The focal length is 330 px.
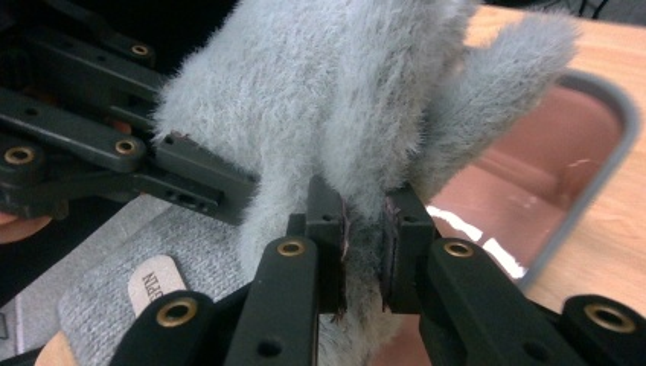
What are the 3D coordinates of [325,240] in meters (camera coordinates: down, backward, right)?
(0.013, -0.078, 0.001)

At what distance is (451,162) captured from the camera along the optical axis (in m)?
0.095

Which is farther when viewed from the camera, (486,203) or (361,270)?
(486,203)

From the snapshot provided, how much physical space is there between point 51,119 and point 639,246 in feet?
0.982

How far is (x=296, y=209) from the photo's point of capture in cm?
9.4

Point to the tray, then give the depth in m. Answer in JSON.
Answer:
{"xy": [547, 160], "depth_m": 0.237}

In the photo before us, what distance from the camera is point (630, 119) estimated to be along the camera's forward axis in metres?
0.159

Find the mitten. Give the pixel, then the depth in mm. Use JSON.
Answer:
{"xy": [335, 92], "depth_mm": 86}

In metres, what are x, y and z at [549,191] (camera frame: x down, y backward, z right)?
(0.006, -0.238, 0.164)

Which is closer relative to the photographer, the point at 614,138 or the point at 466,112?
the point at 466,112

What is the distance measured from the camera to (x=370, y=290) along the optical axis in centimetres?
9.2

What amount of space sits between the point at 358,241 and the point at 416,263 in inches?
0.73

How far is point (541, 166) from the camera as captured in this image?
0.245 meters

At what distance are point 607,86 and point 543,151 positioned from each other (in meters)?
0.070

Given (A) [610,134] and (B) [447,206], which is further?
(B) [447,206]

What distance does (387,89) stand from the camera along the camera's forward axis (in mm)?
81

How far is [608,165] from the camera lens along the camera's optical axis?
15.4cm

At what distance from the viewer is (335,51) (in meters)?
0.085
